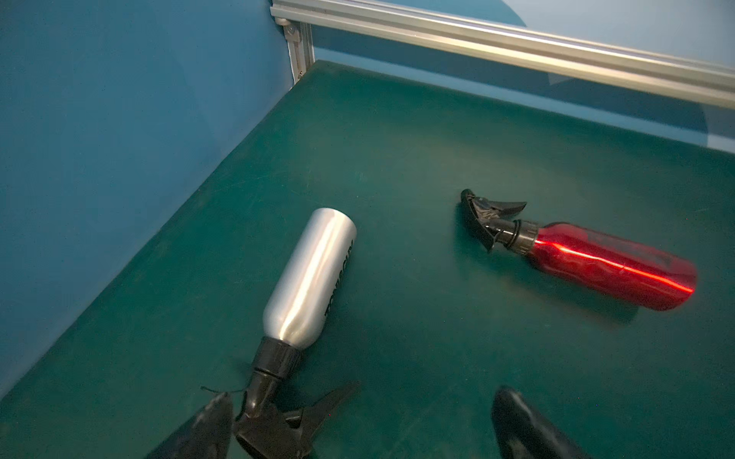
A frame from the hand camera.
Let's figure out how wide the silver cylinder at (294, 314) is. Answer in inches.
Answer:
1.7
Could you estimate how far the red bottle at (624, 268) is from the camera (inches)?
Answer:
8.4
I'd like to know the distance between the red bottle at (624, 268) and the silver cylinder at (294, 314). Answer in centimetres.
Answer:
26.9
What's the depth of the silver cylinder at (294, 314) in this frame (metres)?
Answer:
0.186
